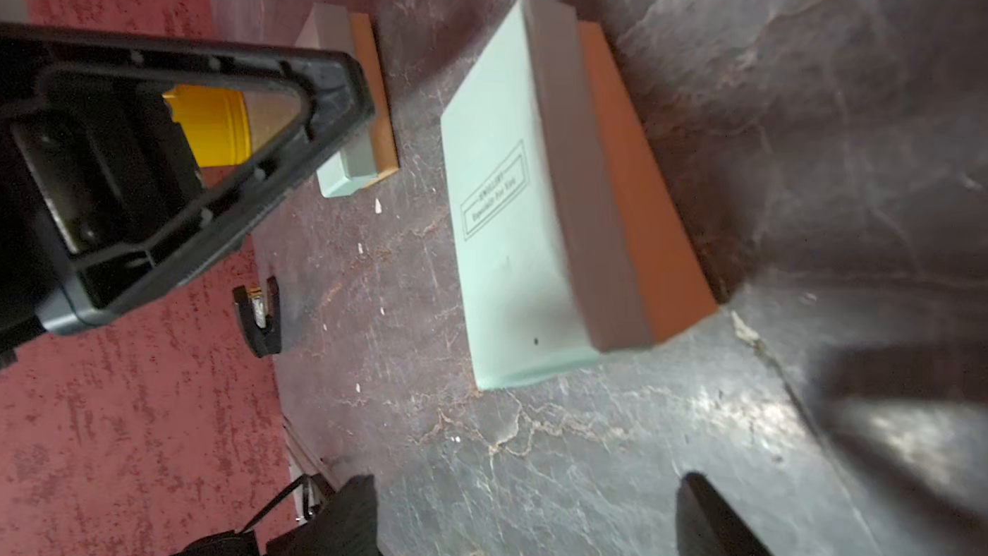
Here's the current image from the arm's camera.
Estimate the vertical offset, in the gripper frame, from the end-effector axis to the mint-green boxes near 510,188. Answer in a sentence.

To bring the jaws onto the mint-green boxes near 510,188 vertically in the wrist view, the gripper should travel 4.6 centimetres up.

How far must the jaws travel forward to reach the level of the mint-green boxes near 510,188? Answer in a sentence.

The gripper's remaining advance to be level with the mint-green boxes near 510,188 is 4.3 centimetres.

what's the side-to-side gap from the fingers to the mint-green boxes near 510,188
Answer in a sentence.

The sideways correction needed to align the end effector with the mint-green boxes near 510,188 is 0.3 centimetres left.

